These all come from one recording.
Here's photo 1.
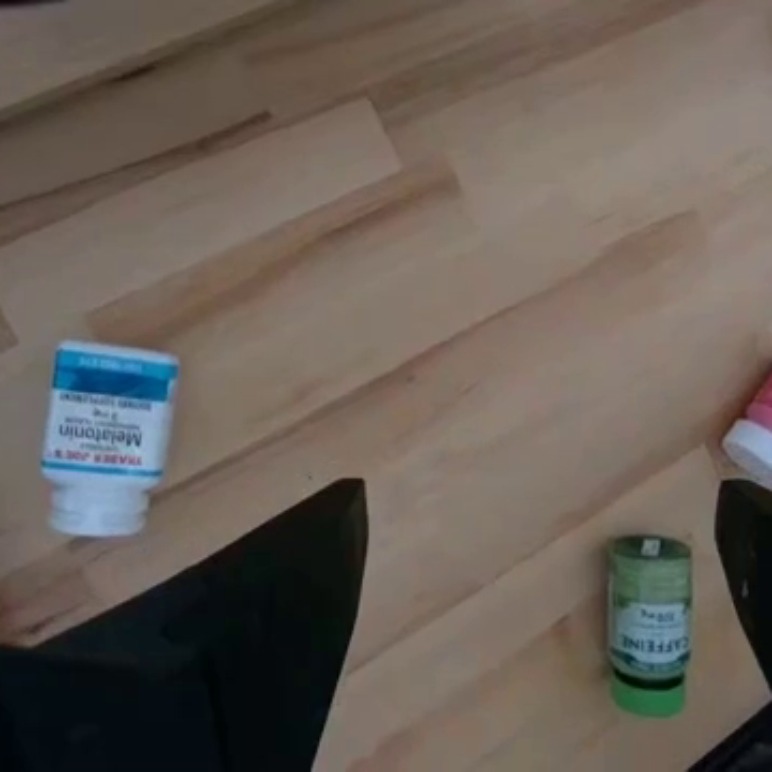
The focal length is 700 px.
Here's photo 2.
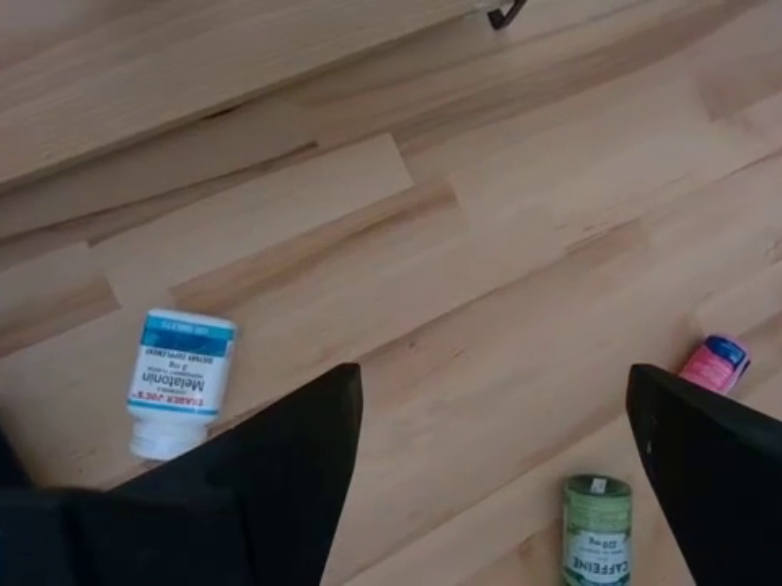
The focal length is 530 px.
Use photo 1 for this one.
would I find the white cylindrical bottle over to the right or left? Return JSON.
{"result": "left"}
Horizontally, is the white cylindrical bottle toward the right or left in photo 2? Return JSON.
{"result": "left"}
